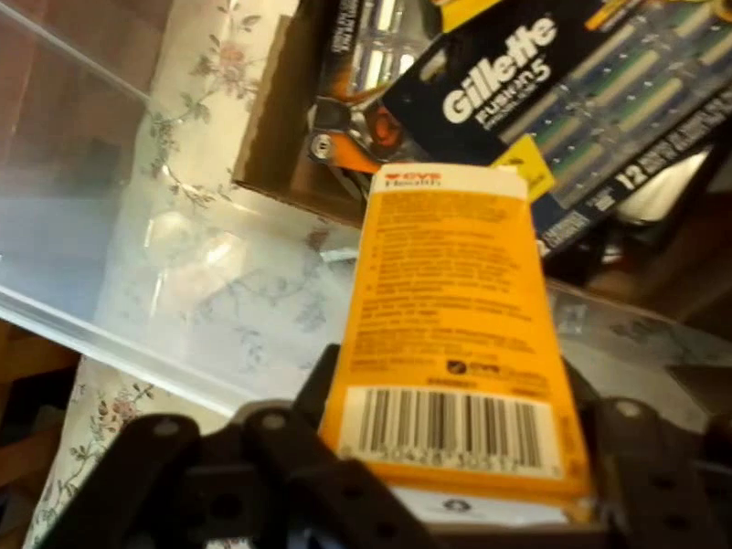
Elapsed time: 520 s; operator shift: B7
1. Q: distance between the point at pixel (549, 115) and the spot at pixel (540, 404) in cm? No need to be exact. Number only.
26
2. For this image, determine the depth of the spot at pixel (85, 204). (Unit: cm) No need to be exact. Number only.
46
3. Find the depth of the point at pixel (549, 115). (Unit: cm) No need to be exact. Number only.
36
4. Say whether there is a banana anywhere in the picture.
No, there is no banana in the picture.
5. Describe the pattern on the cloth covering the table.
Floral print with vines
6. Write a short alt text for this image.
A black gripper holds an orange CVS Health package above a floral tablecloth, near a box of Gillette razor packs.
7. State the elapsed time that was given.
520 s
